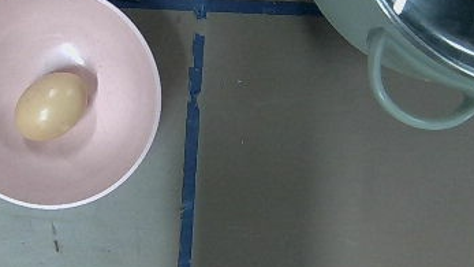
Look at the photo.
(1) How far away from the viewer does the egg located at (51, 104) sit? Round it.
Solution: I'd estimate 45 centimetres.
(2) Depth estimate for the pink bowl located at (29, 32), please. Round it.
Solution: Depth: 46 centimetres.
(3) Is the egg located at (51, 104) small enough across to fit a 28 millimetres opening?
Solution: no
